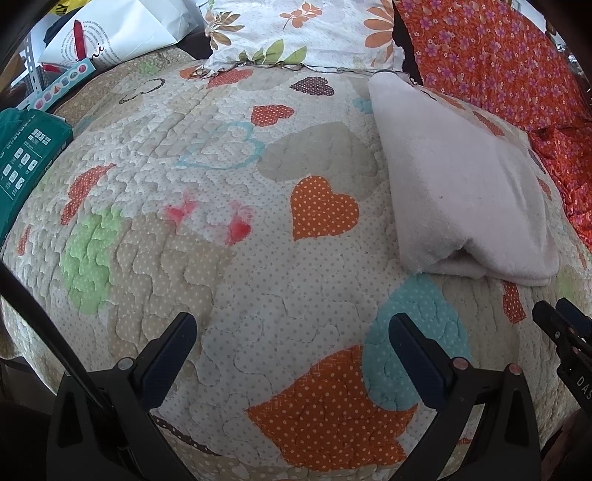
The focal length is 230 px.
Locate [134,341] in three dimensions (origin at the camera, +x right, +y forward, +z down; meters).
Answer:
(-0.101, 0.110, 0.060)

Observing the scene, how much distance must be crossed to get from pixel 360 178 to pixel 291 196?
0.07 meters

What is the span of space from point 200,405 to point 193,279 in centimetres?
7.7

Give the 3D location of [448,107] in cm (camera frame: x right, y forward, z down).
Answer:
(30.0, 29.8, -27.2)

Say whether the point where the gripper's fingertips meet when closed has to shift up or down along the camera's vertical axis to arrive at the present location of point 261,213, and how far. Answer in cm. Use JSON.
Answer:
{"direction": "up", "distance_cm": 6.0}

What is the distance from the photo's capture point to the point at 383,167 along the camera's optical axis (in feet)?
0.64

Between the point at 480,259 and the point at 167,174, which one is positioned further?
the point at 167,174

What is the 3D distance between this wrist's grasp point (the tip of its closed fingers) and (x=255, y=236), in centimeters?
5.4

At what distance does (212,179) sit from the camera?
185mm

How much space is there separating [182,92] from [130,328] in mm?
378

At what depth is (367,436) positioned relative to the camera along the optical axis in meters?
0.09

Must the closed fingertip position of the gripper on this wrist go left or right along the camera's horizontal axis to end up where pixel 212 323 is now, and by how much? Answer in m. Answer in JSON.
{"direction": "left", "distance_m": 0.046}

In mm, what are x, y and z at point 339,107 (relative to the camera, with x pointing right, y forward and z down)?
(63, 262, -191)

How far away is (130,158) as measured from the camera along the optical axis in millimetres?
200

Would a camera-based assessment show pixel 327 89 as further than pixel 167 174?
Yes

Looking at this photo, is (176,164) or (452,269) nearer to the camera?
(452,269)

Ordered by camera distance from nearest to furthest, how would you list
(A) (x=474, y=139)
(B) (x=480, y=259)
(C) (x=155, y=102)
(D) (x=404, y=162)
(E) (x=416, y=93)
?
(B) (x=480, y=259) → (D) (x=404, y=162) → (A) (x=474, y=139) → (E) (x=416, y=93) → (C) (x=155, y=102)

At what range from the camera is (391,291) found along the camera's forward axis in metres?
0.13

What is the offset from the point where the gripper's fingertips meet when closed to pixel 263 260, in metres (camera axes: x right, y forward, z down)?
(-0.018, 0.012, -0.027)

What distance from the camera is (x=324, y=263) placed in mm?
143

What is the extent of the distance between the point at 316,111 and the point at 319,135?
61 millimetres

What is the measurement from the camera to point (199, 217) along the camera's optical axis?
0.16 m

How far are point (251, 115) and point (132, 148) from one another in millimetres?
158

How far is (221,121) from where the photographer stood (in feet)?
0.80

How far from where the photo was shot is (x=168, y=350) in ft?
0.24

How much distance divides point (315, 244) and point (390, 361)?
89mm

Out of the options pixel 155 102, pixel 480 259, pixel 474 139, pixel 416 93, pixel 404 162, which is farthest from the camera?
pixel 155 102
